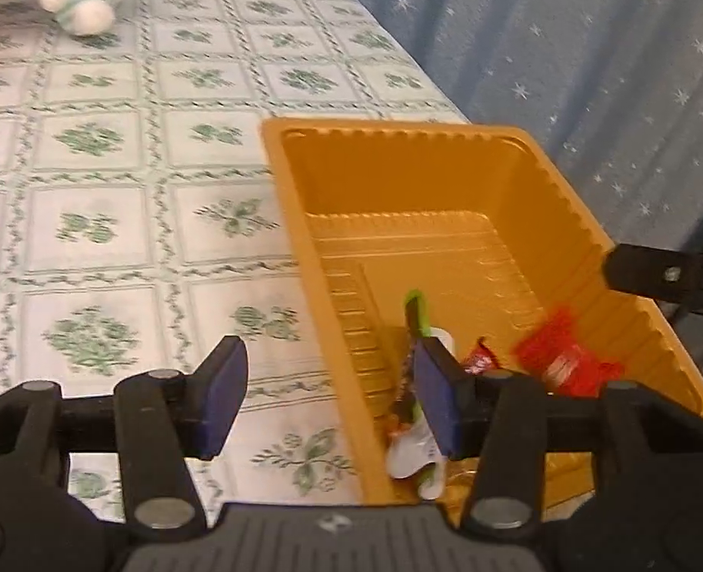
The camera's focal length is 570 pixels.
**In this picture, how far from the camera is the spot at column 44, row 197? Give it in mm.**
345 mm

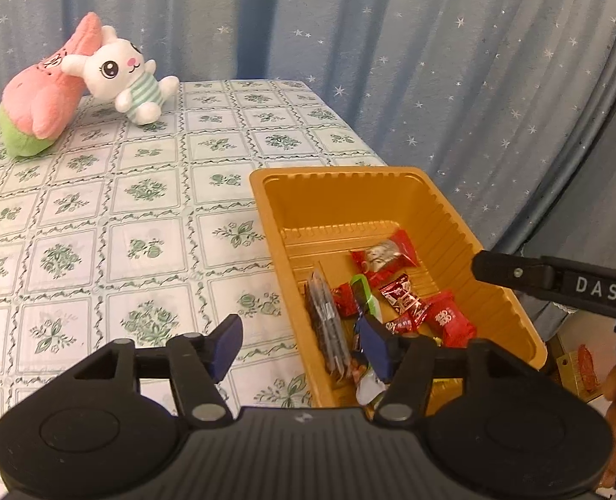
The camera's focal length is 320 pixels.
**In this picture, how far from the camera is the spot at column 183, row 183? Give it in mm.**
364 mm

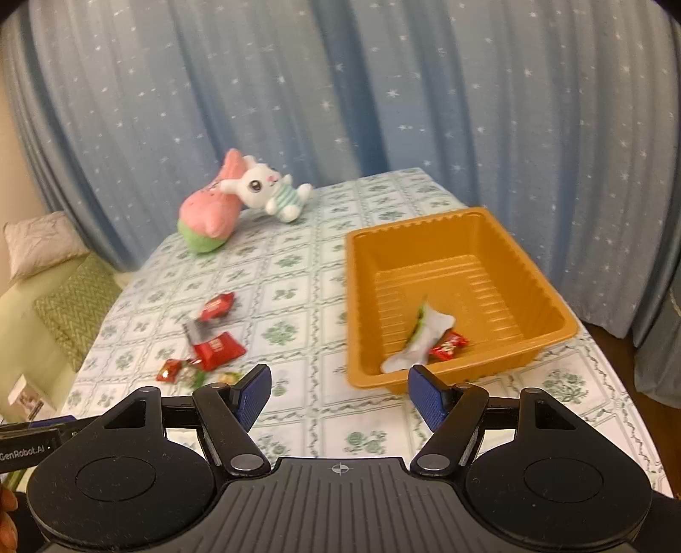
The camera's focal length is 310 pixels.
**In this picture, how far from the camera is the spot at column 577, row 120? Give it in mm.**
651 mm

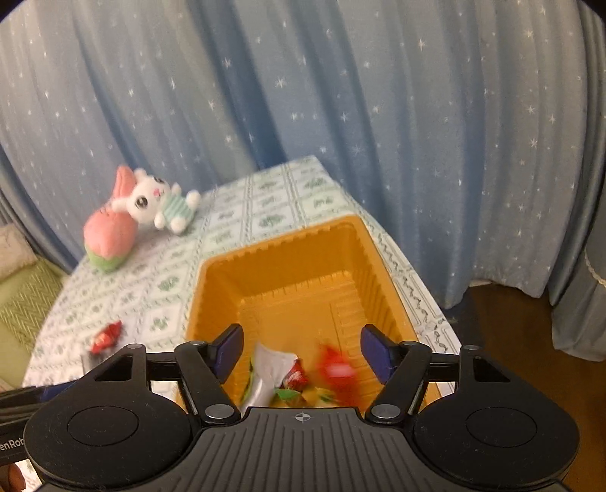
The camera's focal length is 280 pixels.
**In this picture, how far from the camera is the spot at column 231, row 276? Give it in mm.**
370 mm

